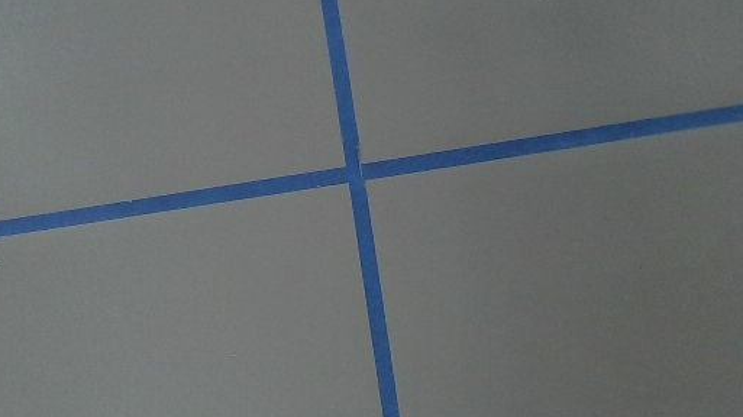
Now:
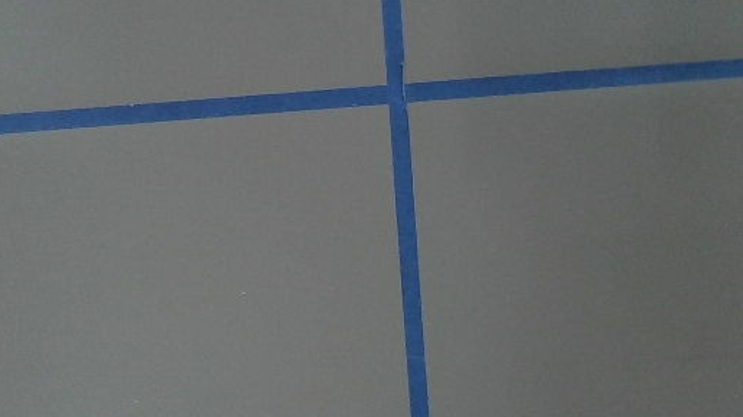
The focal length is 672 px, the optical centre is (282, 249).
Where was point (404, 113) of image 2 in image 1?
[363, 190]
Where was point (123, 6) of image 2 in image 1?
[118, 118]
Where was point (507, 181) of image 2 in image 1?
[460, 243]
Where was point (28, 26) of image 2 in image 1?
[42, 142]
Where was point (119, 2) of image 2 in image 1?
[114, 115]
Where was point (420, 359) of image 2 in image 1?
[394, 407]
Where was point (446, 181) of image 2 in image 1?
[405, 247]
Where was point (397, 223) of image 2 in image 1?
[364, 286]
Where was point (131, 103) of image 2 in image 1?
[129, 199]
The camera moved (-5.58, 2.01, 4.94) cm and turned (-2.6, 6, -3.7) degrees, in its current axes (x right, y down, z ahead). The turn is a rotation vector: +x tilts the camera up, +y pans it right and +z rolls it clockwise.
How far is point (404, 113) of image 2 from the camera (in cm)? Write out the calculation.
Match in image 1: (363, 190)
Lens distortion: small
With the camera's turn undone = (363, 190) rotated by (2.6, -6, 3.7) degrees = (297, 163)
Disparity in x = 297 - 404 = -107 px
Pixels from centre = 297 - 282 = 15 px
Depth = (focal length * move right - pixels from centre * move ahead) / disparity = (672 * (-5.58) - 15 * 4.94) / (-107) = (-3749.76 - 74.1) / (-107) = -3823.86 / (-107) = 35.7 cm
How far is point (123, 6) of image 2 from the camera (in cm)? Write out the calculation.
Match in image 1: (118, 118)
Lens distortion: small
With the camera's turn undone = (118, 118) rotated by (2.6, -6, 3.7) degrees = (49, 68)
Disparity in x = 49 - 123 = -74 px
Pixels from centre = 49 - 282 = -233 px
Depth = (focal length * move right - pixels from centre * move ahead) / disparity = (672 * (-5.58) - (-233) * 4.94) / (-74) = (-3749.76 - (-1151.02)) / (-74) = -2598.74 / (-74) = 35.1 cm
